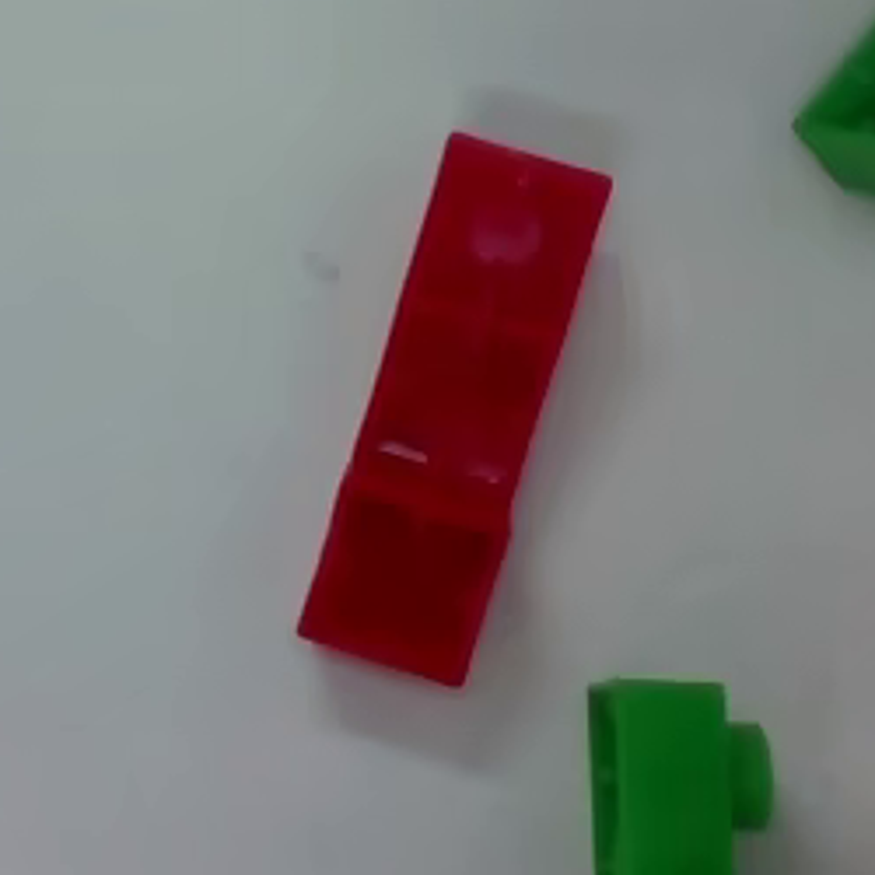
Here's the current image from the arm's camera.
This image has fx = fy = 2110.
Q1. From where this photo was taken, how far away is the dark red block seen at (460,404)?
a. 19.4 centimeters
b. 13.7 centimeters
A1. a.

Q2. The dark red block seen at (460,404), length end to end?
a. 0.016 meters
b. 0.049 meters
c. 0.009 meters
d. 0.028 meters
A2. b.

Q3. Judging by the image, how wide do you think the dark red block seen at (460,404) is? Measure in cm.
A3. 1.5 centimeters.

